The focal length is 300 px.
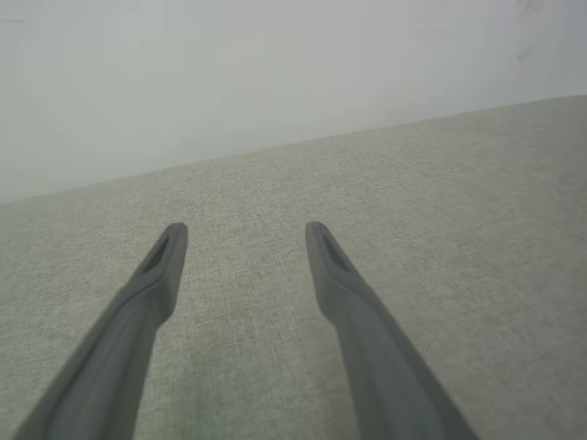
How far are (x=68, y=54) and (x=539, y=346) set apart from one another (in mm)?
537

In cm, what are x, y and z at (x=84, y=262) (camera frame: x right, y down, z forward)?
(-13.7, 2.8, 18.1)

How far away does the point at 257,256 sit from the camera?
7.10 inches

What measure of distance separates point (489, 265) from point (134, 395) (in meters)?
0.177

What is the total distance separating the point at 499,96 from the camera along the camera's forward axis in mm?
648

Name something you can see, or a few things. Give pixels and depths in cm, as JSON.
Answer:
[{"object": "pale wall", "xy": [173, 74], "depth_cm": 41.3}]

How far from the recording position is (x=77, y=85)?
37.6 cm

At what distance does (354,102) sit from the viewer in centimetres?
54.2

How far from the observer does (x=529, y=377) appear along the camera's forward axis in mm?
125

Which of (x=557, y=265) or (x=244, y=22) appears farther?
(x=244, y=22)

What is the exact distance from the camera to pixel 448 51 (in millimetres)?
551

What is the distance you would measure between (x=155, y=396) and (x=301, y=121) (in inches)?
18.98

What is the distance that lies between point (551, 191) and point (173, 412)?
0.272 metres

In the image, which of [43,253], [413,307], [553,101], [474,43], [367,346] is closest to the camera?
[367,346]

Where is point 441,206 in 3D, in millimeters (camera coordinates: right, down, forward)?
(100, -9, 216)

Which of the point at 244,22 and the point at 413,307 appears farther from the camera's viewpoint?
the point at 244,22

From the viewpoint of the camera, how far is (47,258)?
7.31 inches

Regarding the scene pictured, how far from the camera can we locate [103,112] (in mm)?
406
